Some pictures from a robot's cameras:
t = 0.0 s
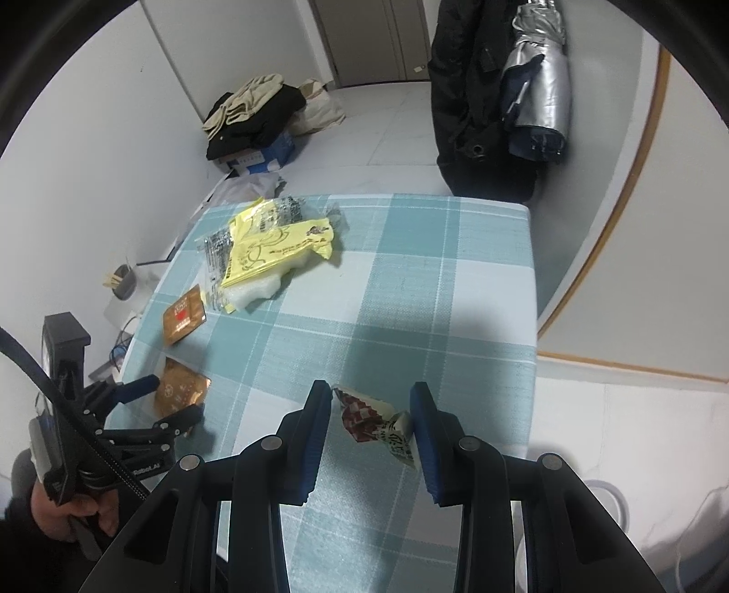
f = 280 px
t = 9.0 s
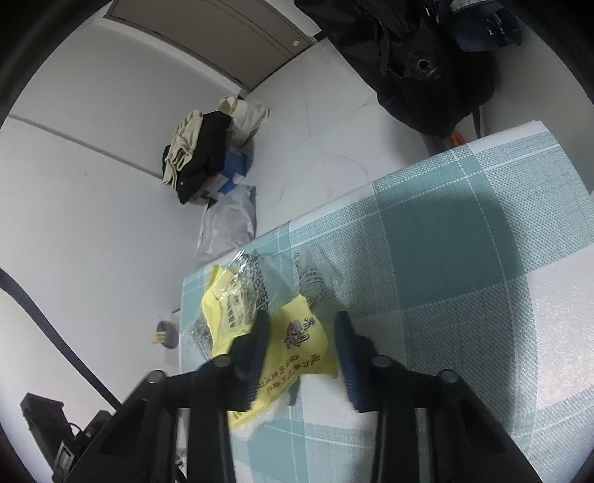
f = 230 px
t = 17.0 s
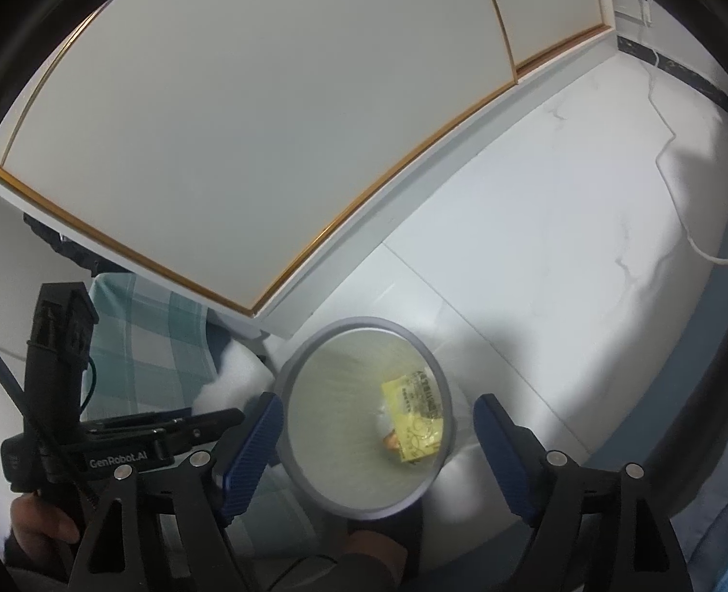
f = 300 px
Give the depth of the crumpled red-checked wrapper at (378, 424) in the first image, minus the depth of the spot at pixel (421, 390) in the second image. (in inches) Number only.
2.2

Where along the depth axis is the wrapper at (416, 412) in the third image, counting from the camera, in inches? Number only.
15.9

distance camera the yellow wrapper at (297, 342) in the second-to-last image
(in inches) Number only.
4.2

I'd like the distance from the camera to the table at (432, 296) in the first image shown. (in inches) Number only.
8.5

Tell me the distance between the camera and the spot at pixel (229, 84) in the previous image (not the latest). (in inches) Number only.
66.7

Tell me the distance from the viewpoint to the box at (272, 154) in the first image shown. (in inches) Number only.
44.3

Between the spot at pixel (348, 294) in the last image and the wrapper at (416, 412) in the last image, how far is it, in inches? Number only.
11.5

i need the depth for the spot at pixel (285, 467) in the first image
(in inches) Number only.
2.8

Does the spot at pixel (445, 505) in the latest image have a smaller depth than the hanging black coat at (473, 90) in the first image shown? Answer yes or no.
No.

